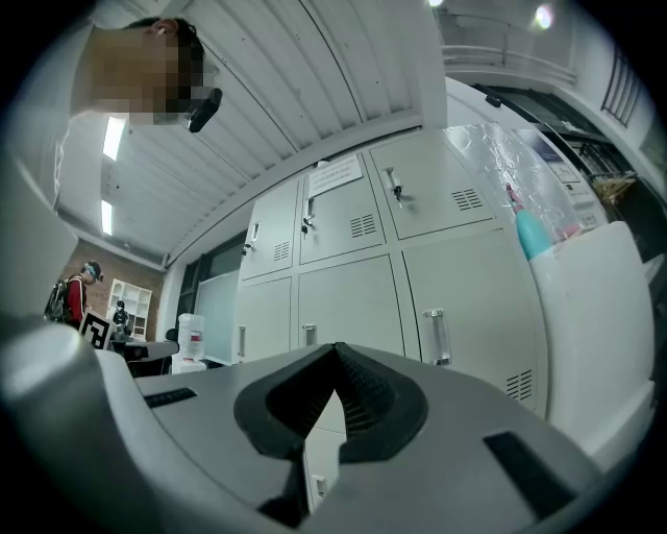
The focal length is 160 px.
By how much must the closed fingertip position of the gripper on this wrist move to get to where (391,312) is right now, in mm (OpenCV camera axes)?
(131, 48, 216)

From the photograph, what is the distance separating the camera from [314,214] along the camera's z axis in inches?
20.69

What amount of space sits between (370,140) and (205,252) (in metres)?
3.346

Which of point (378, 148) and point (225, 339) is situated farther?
point (225, 339)

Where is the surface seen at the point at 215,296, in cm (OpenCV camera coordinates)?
(-183.6, 48.4, 208.7)

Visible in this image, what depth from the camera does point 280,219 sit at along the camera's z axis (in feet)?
1.963

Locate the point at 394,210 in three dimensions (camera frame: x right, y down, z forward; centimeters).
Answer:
(16.4, -15.0, 40.0)

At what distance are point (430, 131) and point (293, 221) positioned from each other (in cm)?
63.5

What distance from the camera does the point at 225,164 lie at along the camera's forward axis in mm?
1418

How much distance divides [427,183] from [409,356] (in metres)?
0.446

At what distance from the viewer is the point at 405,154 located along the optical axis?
1.463 ft

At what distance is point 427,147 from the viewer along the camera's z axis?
41.9 cm

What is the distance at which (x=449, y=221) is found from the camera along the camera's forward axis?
325 millimetres

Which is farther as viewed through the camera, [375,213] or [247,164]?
[247,164]

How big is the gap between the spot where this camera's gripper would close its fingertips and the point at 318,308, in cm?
30.2

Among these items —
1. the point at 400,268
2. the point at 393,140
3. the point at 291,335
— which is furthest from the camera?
the point at 393,140

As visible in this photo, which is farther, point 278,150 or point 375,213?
point 278,150

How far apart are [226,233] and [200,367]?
1.909m

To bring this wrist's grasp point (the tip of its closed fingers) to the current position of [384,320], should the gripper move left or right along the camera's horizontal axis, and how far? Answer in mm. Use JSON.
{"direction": "right", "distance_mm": 116}

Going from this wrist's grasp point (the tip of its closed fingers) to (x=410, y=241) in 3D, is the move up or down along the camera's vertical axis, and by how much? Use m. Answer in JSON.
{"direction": "up", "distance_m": 0.111}

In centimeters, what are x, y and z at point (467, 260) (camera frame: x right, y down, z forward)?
(28.9, -1.1, 28.3)

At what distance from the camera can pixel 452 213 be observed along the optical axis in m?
0.327

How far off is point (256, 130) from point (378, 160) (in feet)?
4.819

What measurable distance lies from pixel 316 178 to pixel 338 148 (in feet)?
3.405

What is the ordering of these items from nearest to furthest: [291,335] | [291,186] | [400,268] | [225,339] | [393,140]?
1. [400,268]
2. [291,335]
3. [393,140]
4. [291,186]
5. [225,339]

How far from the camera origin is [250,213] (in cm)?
188.4

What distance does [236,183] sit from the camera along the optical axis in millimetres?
1693
